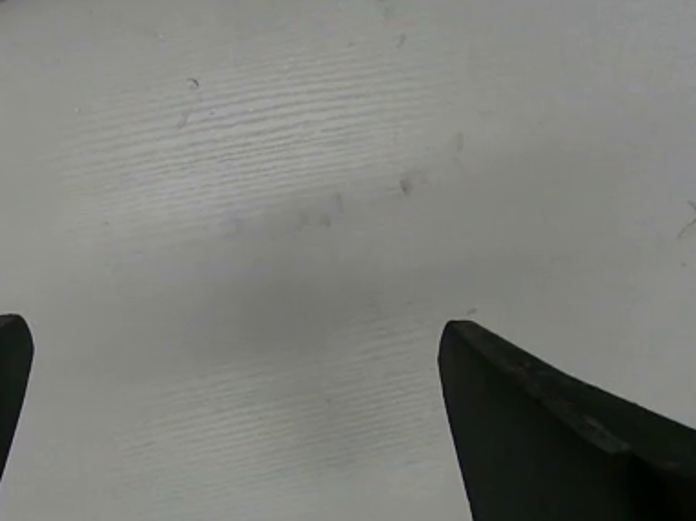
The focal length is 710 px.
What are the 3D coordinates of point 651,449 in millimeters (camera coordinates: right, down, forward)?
(33, 21, 83)

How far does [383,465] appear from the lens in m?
0.328

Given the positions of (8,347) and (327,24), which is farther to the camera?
(327,24)

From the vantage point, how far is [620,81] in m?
0.318

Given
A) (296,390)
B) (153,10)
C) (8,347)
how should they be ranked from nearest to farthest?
(8,347) < (153,10) < (296,390)

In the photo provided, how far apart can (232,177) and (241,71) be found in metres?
0.046

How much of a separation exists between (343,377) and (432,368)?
4.0cm

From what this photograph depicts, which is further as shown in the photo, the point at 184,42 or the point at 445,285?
the point at 445,285

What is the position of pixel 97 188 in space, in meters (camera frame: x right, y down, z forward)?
(-0.110, -0.032, 0.303)

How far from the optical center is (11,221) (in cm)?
30.1

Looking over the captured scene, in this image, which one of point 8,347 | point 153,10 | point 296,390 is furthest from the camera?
point 296,390

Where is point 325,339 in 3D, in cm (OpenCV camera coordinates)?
(-1.1, 3.5, 31.9)

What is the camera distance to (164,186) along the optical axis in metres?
0.305

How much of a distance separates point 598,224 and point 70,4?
0.248 m

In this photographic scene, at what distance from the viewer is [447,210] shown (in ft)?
1.041

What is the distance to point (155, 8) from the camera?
0.296m

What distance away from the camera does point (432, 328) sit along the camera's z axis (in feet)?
1.059

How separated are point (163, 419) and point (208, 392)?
0.025 meters

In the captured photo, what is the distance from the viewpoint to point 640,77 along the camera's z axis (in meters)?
0.318

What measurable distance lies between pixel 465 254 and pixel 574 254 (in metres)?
0.048

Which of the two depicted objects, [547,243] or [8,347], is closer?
[8,347]

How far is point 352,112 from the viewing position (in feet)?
1.013

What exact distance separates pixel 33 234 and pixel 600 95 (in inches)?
10.00
